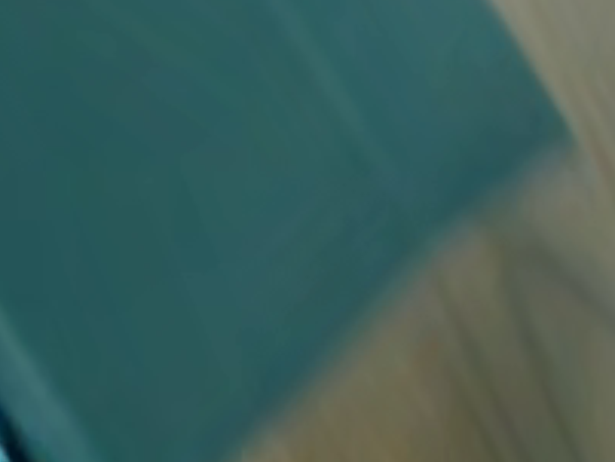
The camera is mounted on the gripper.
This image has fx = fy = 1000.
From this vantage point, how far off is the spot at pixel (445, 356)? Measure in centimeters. 38.7 cm
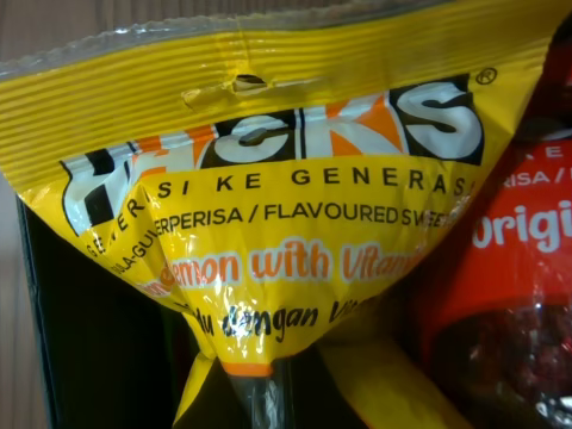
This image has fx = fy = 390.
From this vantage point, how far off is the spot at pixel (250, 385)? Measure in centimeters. 6.4 cm
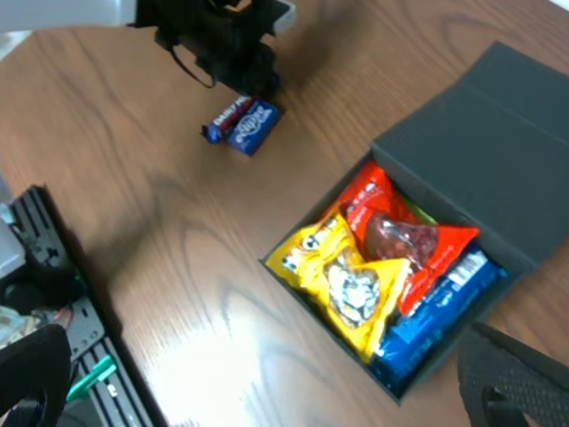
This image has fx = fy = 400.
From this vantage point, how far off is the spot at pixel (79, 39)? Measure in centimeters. 74.6 cm
